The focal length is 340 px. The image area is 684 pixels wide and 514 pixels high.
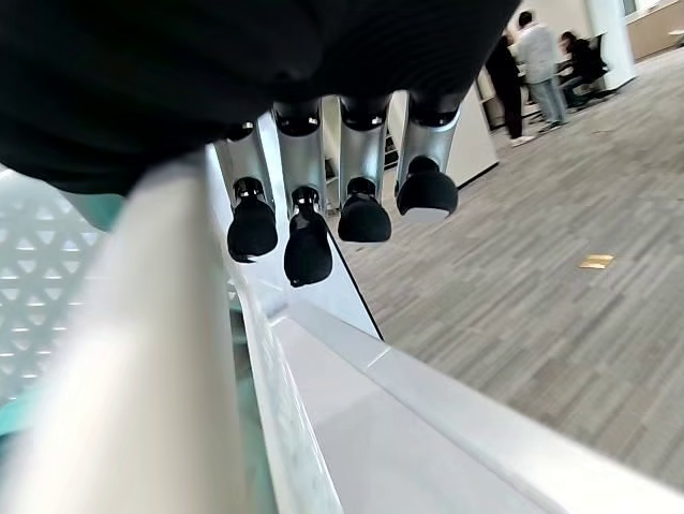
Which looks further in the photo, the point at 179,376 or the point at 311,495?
the point at 311,495

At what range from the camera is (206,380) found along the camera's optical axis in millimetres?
75

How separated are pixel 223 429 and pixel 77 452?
0.026m

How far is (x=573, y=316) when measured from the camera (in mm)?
1381

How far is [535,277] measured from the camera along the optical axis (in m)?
1.746

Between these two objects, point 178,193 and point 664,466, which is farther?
point 664,466

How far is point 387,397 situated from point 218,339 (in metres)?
0.184

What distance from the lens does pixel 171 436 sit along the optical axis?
64 mm

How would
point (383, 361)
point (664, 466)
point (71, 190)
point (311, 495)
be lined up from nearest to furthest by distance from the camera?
point (71, 190) → point (311, 495) → point (383, 361) → point (664, 466)

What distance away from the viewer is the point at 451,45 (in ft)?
0.223

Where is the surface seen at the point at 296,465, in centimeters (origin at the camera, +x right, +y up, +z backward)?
(-2.4, -11.0, -17.3)

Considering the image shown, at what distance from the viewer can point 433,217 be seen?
121 millimetres

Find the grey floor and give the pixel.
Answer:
(534, 269)

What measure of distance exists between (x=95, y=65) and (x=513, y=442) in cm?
21.3

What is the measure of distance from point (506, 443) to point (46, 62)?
0.218 metres

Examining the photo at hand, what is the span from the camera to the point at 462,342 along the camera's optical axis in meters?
1.512

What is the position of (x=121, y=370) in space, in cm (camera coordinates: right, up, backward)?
(-4.6, -2.4, -6.8)

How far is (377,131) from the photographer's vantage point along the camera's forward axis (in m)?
0.109
